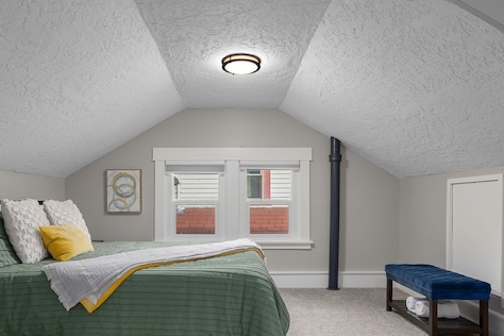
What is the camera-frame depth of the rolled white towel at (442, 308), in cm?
288.9
